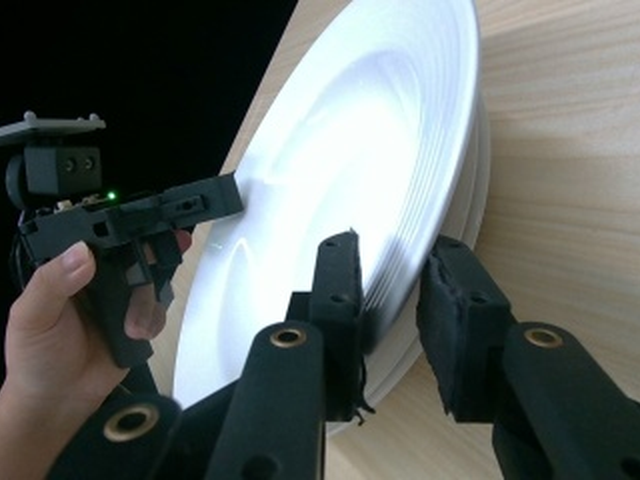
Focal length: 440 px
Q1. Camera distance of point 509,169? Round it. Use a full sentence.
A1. The camera is separated from point 509,169 by 18 cm.

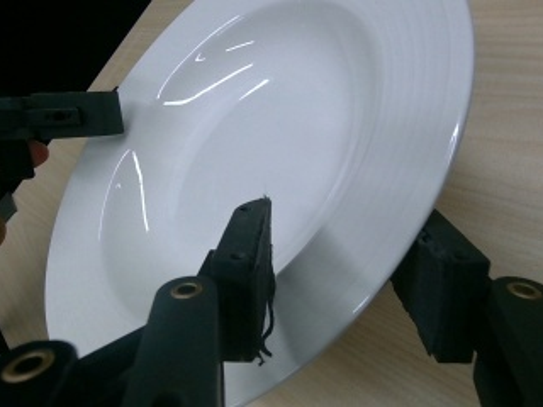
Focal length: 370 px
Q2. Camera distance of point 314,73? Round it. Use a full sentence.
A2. The camera is separated from point 314,73 by 17 cm.

